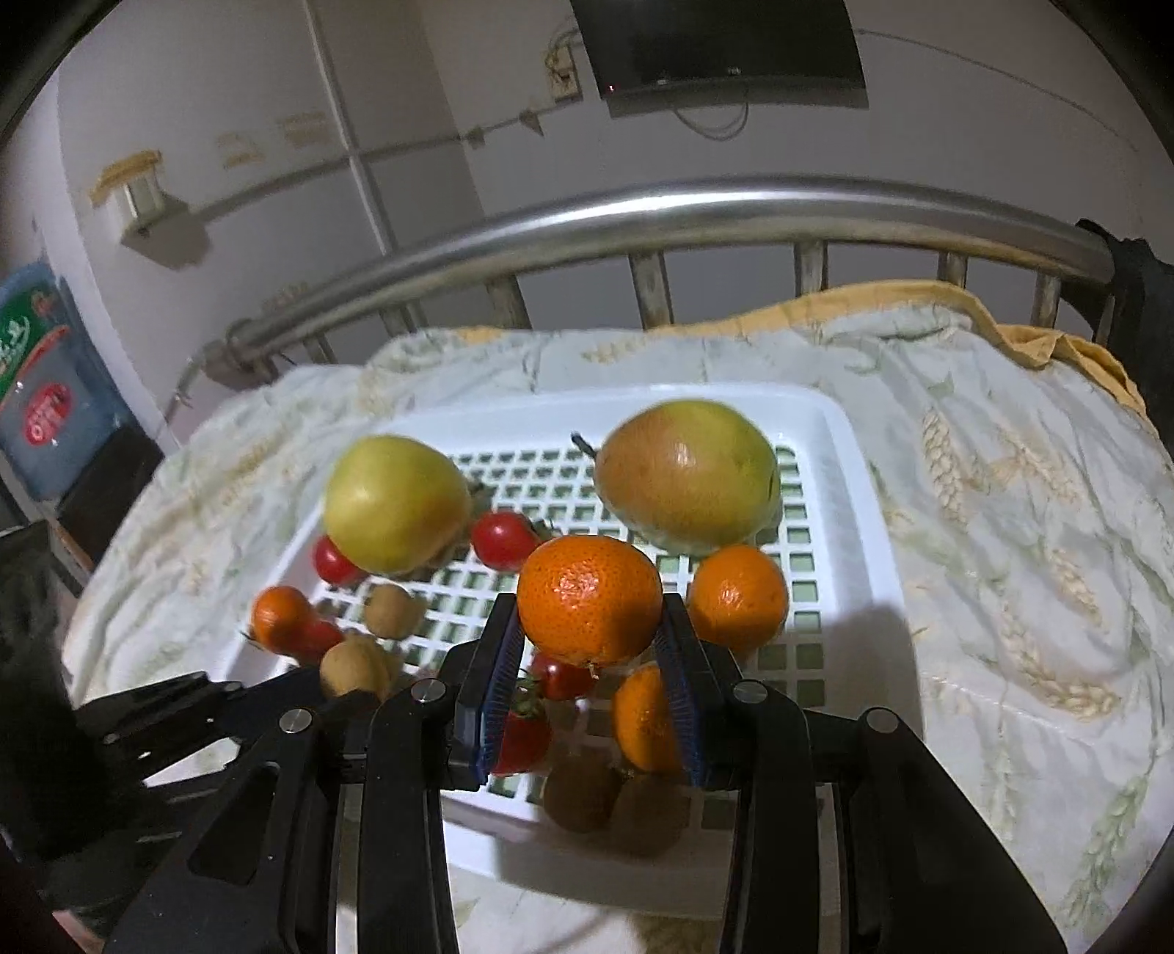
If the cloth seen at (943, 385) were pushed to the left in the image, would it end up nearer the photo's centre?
yes
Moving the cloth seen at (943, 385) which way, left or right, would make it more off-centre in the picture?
right
